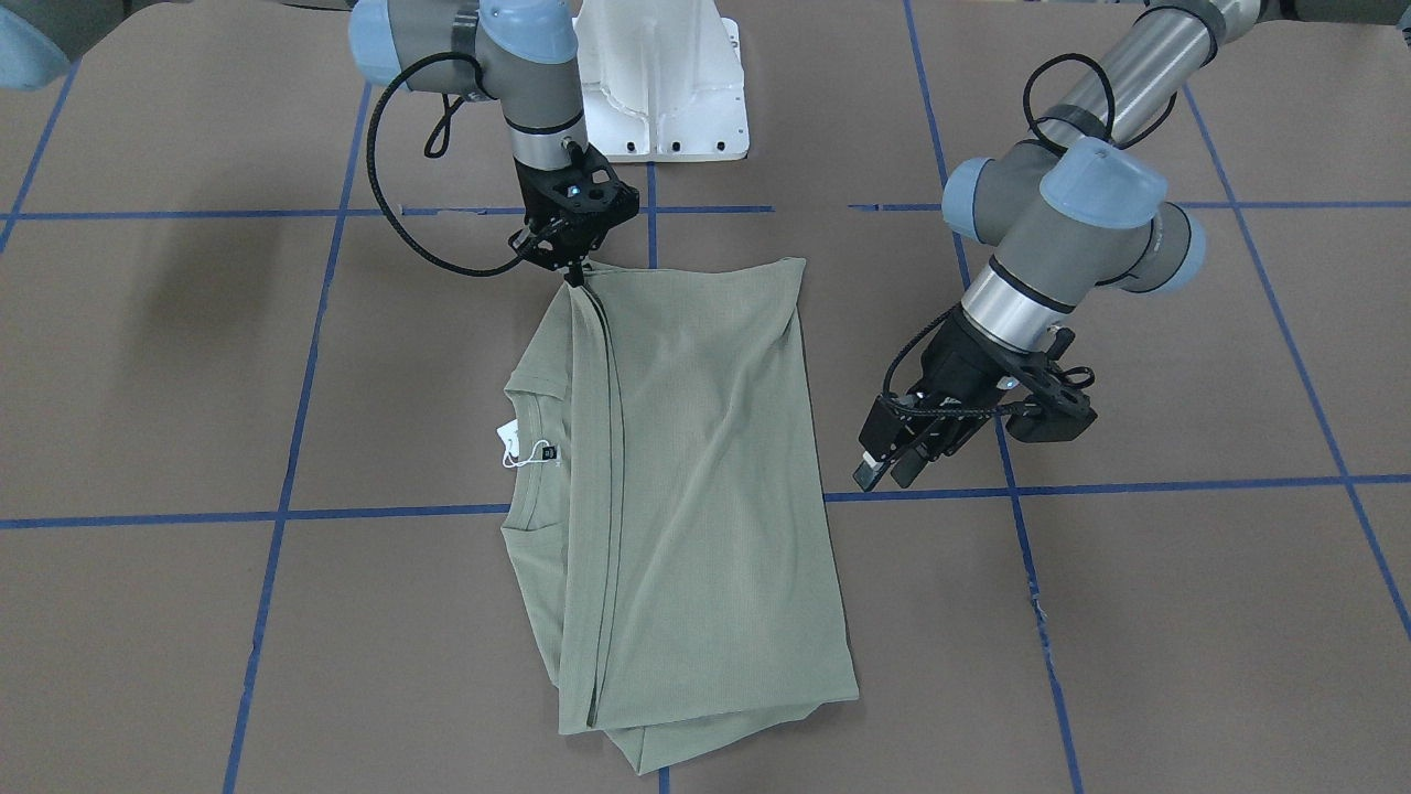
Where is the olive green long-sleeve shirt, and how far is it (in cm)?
(668, 528), 80.6 cm
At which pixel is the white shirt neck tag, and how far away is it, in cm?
(508, 435), 85.2 cm
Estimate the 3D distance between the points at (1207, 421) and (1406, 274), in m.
0.401
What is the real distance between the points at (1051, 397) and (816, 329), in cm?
40.4
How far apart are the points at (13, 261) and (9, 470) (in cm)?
28.0
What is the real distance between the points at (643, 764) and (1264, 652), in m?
0.652
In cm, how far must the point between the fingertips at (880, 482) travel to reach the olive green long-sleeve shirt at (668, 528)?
23.1
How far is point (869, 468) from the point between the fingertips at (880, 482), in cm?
4.4
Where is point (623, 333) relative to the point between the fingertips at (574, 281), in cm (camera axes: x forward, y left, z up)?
0.3, -5.7, -6.1
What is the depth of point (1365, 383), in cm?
93.6
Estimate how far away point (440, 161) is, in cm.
101.0
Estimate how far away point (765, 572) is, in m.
0.786
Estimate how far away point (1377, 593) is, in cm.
82.2
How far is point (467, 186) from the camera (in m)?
1.006
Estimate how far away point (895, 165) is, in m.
1.055
